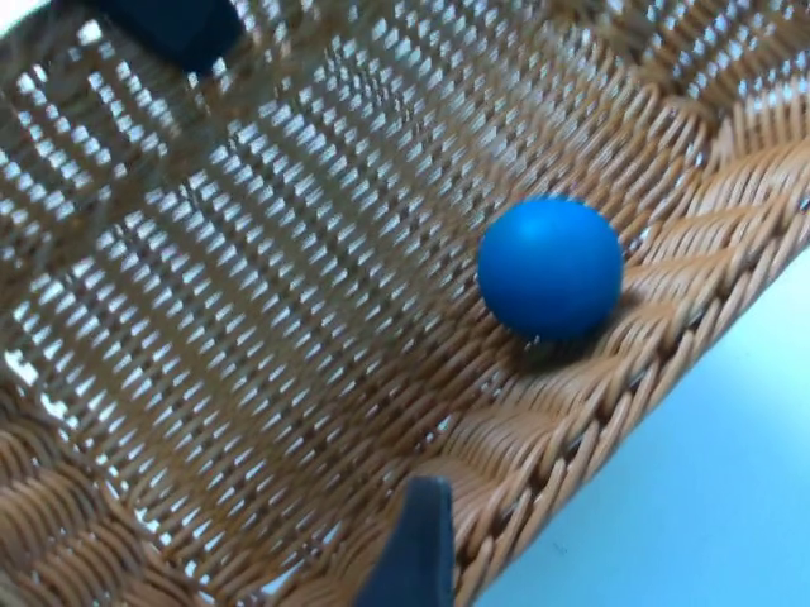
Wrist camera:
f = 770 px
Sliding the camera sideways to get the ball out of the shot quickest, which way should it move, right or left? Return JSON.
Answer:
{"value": "left"}
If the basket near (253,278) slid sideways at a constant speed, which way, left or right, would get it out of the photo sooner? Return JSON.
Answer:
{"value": "left"}
